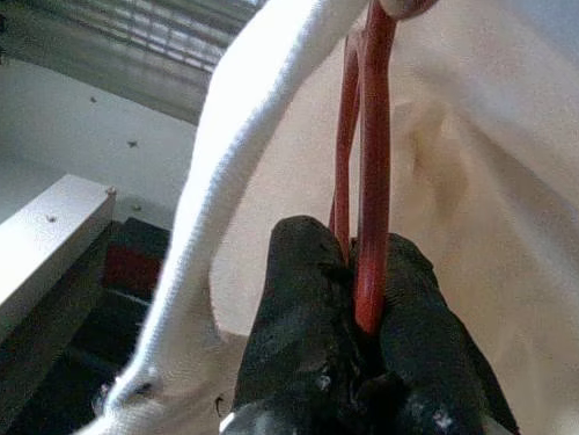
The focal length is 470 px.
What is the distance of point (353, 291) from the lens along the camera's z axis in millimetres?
67

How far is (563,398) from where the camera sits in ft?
0.596

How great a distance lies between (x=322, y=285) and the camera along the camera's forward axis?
0.221 ft

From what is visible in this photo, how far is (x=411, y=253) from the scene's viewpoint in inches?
3.10

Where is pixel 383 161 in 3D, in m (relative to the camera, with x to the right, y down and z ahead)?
(0.013, -0.008, 0.066)

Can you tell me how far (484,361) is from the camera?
0.210 feet

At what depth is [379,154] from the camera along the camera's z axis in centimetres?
6.6

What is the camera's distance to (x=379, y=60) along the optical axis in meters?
0.069

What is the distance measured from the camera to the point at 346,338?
0.203ft

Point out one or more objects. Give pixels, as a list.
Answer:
- red hanger (371,144)
